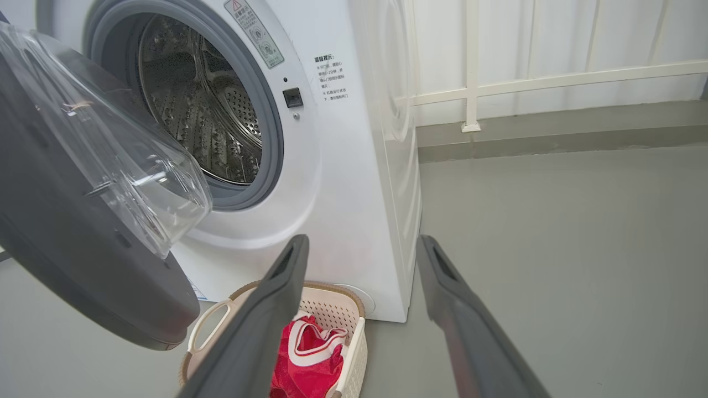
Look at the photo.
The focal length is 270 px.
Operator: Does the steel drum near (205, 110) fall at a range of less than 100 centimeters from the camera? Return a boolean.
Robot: True
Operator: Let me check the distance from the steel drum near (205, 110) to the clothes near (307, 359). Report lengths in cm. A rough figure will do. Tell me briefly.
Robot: Around 70 centimeters.
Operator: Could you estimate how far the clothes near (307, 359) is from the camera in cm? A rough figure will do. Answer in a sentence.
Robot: The clothes near (307, 359) sit about 43 centimeters away.
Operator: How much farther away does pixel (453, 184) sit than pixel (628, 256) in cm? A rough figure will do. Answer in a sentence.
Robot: The gap is 41 centimeters.
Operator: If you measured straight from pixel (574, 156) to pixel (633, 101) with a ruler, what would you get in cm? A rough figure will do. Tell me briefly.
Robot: ~44 centimeters
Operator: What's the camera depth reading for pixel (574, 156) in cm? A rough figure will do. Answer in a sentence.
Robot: I'd estimate 96 centimeters.
